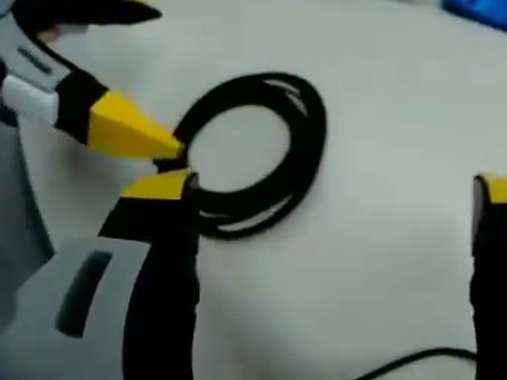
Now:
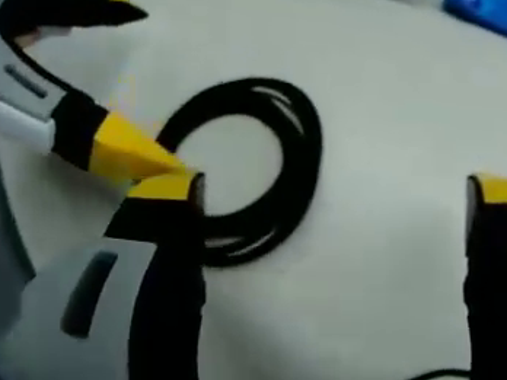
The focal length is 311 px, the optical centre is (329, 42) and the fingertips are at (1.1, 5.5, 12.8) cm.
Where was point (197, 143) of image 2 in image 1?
[211, 133]
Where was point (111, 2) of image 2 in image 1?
[125, 1]
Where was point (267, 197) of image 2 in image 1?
[273, 175]
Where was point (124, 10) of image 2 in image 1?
[138, 10]
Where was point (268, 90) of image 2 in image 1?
[280, 83]
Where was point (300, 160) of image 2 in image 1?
[305, 143]
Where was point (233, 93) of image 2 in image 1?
[247, 86]
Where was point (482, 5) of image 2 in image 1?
[479, 1]
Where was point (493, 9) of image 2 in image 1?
[489, 5]
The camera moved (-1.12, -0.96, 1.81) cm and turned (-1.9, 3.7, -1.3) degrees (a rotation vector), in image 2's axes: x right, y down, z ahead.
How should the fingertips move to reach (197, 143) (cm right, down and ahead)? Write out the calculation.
Same point in image 1: (211, 133)
Lens distortion: too large to triangulate
Depth by eye ≈ 16.6 cm
Right of the camera ≈ -7.9 cm
Down from the camera ≈ 6.0 cm
Offset = (right, down, depth) − fingertips = (-7.9, 6.0, 16.6) − (1.1, 5.5, 12.8) = (-9.0, 0.5, 3.8) cm
Between the fingers? no
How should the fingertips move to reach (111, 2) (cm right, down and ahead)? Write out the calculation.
Same point in image 1: (125, 1)
Lens distortion: too large to triangulate
Depth by eye ≈ 19.1 cm
Right of the camera ≈ -16.5 cm
Down from the camera ≈ -3.1 cm
Offset = (right, down, depth) − fingertips = (-16.5, -3.1, 19.1) − (1.1, 5.5, 12.8) = (-17.6, -8.6, 6.3) cm
Between the fingers? no
